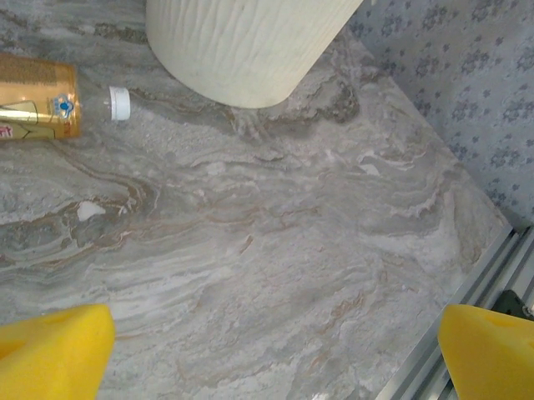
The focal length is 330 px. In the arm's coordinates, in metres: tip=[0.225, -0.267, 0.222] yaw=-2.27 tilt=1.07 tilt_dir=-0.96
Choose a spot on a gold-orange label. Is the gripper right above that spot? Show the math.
Gold-orange label: pixel (42, 87)
Where the gripper would land: (164, 374)
Error right in the image ≈ -0.138 m
Error up in the image ≈ 0.189 m
Image right, in the arm's axes = (cos(yaw), sin(yaw)) = (cos(-2.27), sin(-2.27)) = (-0.644, -0.765)
Image up, in the arm's axes = (-sin(yaw), cos(yaw)) = (0.765, -0.644)
Move = error right × image right + error up × image up = -0.138 × (-0.644, -0.765) + 0.189 × (0.765, -0.644) = (0.233, -0.016) m
Target = tip + move = (0.225, -0.267) + (0.233, -0.016) = (0.458, -0.283) m
Distance to move = √(0.233² + (-0.016)²) = 0.234 m
Lined up (within 0.02 m)? 0.234 ≥ 0.02, so no
